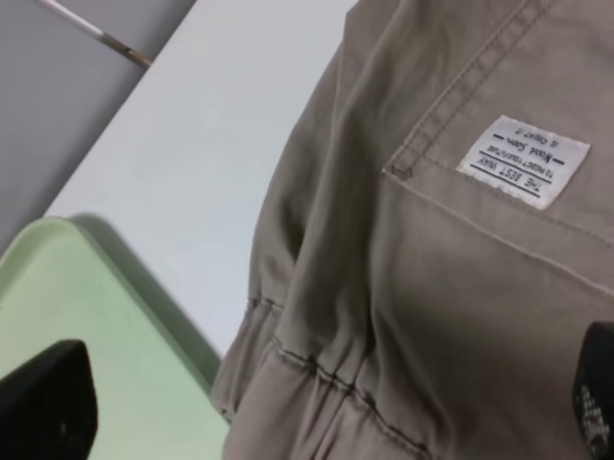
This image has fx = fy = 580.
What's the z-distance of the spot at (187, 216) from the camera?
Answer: Roughly 27.6 cm
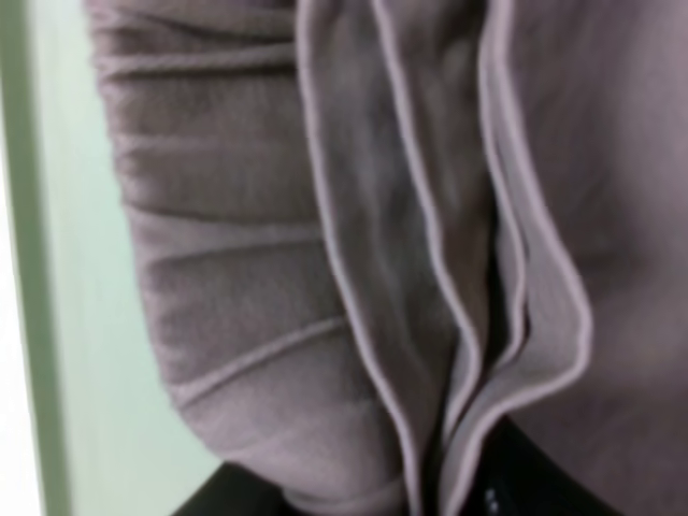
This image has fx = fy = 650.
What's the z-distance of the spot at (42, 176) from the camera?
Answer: Roughly 24.3 cm
